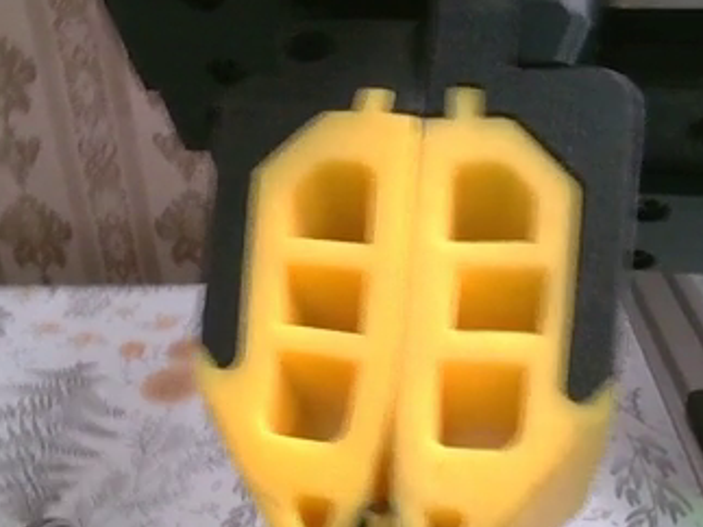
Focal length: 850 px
Compute the depth of pixel column 647, row 22 in camera coordinates. Answer in centimetres.
12.8 centimetres.

How much distance separates the camera from pixel column 16, row 112? Answer in centimetres.
67.2 centimetres.

What depth does the camera see pixel column 307, row 92 at? Answer in centimetres.
11.3 centimetres.

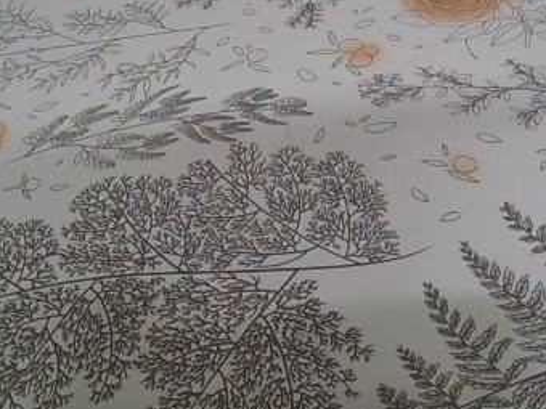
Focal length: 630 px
Compute the depth of pixel column 355, row 241 in camera coordinates. Answer in centimetres.
19.1 centimetres.

How much distance separates the camera from pixel column 222, row 297? Answer in centimetres.
18.5 centimetres.

What depth does the camera see pixel column 315, row 182 at? Answer in centimetres.
20.7 centimetres.

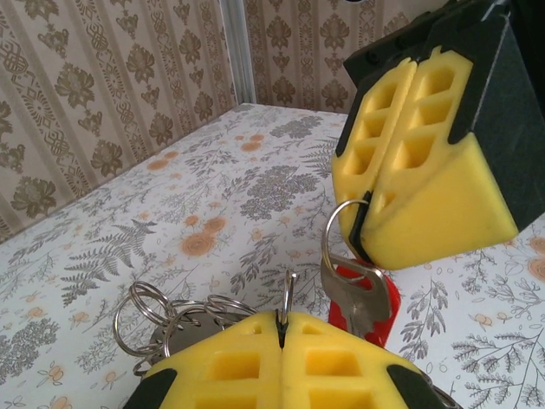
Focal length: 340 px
Compute the depth of pixel column 334, row 160 in camera coordinates. Answer in centimetres.
12.0 centimetres.

How much distance separates the camera from pixel column 24, row 295? Answer in centimetres.
40.1 centimetres.

What depth does the camera see pixel column 300, row 40 at? Answer in centimetres.
77.8 centimetres.

